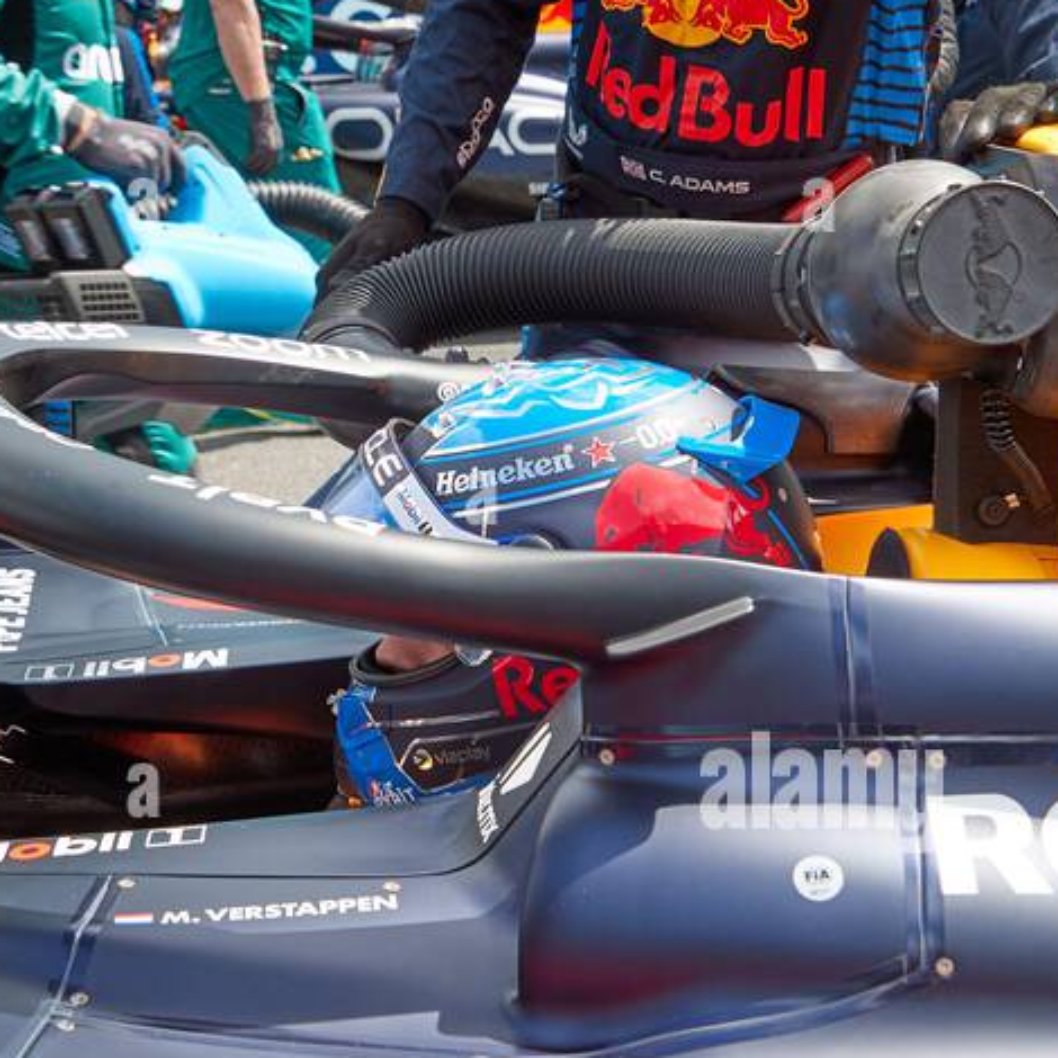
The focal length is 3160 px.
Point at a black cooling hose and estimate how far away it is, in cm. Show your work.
Location: (568, 282)
Endpoints: (316, 300), (779, 266)
Apparent span = sqrt((779 - 316)^2 + (300 - 266)^2) = 464 px
Actual span: about 36.0 cm
Distance from the camera = focal length * actual span / apparent span = 3160 * 36.0 / 464 = 245.2 cm
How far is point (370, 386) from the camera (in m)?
2.33
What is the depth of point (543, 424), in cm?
221.4
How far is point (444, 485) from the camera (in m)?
2.21
